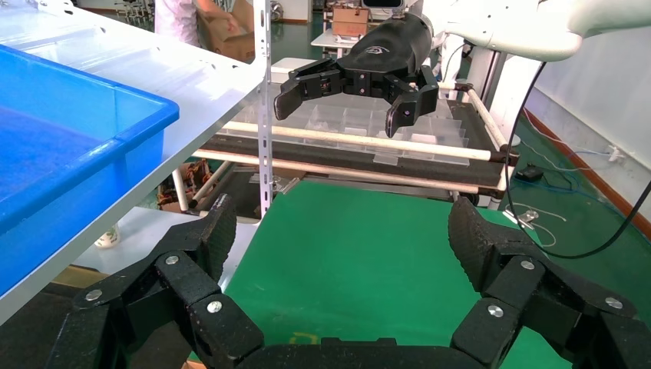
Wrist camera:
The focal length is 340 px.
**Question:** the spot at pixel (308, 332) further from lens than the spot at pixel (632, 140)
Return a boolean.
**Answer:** false

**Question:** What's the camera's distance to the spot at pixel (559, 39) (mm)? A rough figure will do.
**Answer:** 470

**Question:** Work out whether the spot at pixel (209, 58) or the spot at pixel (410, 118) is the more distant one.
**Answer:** spot at pixel (209, 58)

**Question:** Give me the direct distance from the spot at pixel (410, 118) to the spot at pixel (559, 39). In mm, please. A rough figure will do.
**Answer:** 345

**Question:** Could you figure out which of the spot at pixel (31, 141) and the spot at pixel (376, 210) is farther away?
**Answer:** spot at pixel (376, 210)

